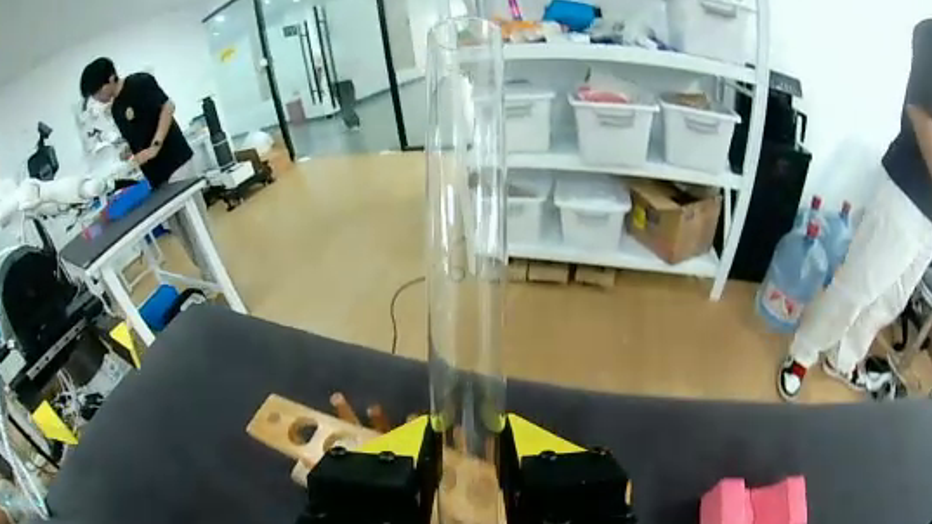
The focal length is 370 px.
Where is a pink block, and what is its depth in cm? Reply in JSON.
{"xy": [728, 507], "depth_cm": 17.0}
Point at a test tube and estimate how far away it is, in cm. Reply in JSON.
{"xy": [464, 146], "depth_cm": 9.2}
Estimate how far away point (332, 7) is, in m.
2.581
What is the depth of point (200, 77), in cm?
291.8
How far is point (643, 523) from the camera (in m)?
0.206
